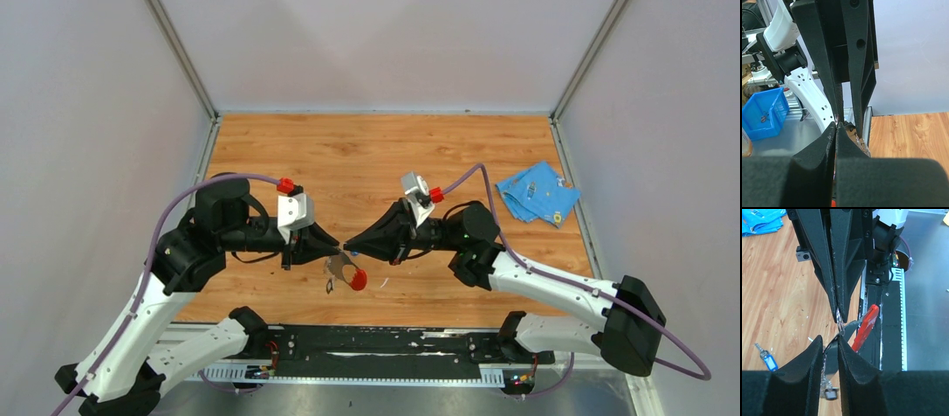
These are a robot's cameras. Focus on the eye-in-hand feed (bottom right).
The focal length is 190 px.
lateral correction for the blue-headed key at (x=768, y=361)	left
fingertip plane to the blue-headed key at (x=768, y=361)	12.3 centimetres
